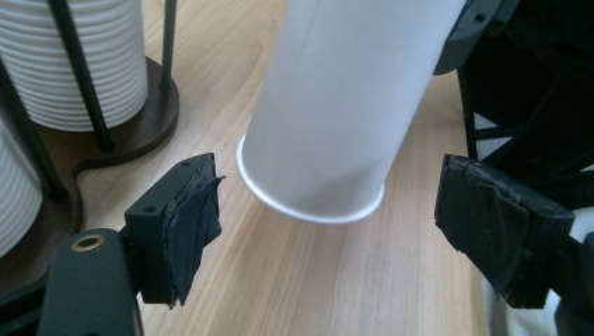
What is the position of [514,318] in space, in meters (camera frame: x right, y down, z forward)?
(0.149, 0.103, 0.206)

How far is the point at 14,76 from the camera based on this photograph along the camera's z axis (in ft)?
0.49

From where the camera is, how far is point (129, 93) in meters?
0.18

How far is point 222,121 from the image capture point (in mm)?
240

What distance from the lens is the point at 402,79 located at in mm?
99

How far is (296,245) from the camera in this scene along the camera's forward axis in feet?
0.66

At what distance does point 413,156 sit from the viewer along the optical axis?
29.4 centimetres

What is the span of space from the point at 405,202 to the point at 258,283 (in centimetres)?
14.3

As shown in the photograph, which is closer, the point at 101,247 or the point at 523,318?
the point at 101,247

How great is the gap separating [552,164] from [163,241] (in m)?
0.37

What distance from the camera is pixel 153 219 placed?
0.07 metres

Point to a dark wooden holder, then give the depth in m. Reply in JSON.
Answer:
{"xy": [143, 116], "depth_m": 0.204}

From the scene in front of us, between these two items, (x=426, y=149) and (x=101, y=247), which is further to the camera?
(x=426, y=149)

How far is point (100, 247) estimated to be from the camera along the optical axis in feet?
0.20

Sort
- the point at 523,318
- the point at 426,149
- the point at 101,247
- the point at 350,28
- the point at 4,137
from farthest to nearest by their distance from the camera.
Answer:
the point at 426,149
the point at 523,318
the point at 4,137
the point at 350,28
the point at 101,247

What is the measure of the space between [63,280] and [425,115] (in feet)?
1.15

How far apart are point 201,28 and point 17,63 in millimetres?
181

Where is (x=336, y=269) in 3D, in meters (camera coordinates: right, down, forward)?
(0.026, 0.067, 0.201)
